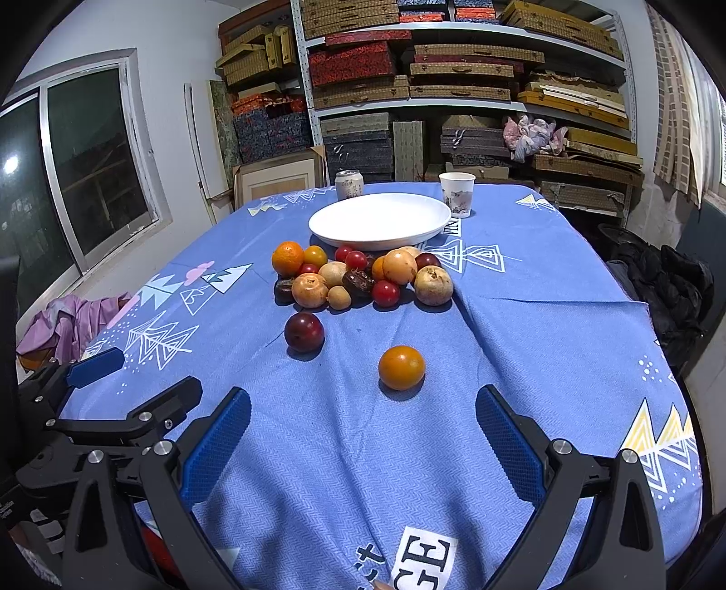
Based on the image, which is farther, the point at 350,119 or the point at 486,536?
the point at 350,119

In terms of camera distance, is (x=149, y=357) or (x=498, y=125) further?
(x=498, y=125)

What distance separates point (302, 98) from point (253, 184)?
65.0 cm

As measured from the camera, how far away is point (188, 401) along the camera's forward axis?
142 millimetres

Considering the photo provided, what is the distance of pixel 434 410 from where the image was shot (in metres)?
0.218

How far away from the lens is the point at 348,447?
203 millimetres

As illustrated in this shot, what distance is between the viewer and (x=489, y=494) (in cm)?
15.5

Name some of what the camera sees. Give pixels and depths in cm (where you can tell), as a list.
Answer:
- white plate [326, 229]
- small orange fruit [400, 367]: 22.7 cm

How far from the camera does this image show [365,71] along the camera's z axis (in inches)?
39.57

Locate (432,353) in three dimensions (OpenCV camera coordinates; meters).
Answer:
(0.065, 0.042, 0.263)

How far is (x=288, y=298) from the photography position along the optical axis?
356 millimetres

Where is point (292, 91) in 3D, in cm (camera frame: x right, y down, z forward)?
(-56.0, -167.2, 161.4)

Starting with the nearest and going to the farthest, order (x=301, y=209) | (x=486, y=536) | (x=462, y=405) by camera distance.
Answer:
(x=486, y=536)
(x=462, y=405)
(x=301, y=209)

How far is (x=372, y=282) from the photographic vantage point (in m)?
0.340

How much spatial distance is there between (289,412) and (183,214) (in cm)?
159.9

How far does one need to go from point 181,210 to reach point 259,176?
52.6 centimetres

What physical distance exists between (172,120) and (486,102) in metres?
1.706

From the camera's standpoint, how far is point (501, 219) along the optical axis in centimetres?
49.0
